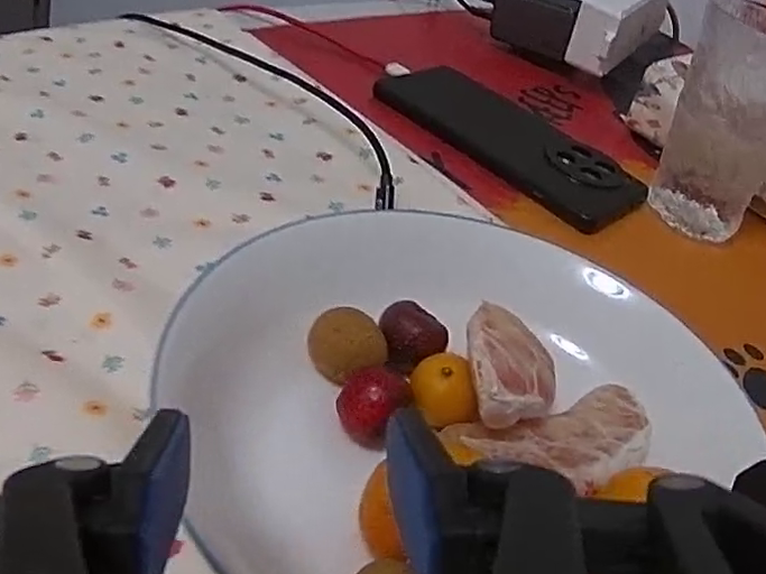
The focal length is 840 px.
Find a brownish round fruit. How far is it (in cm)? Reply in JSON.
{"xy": [343, 340], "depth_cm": 27.9}
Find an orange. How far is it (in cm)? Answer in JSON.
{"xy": [443, 385], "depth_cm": 26.7}
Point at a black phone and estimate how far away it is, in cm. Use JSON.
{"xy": [580, 183], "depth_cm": 44.5}
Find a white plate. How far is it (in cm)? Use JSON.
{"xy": [275, 465], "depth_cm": 25.3}
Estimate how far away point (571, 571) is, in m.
0.07
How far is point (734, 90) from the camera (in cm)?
38.9
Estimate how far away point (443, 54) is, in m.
0.59
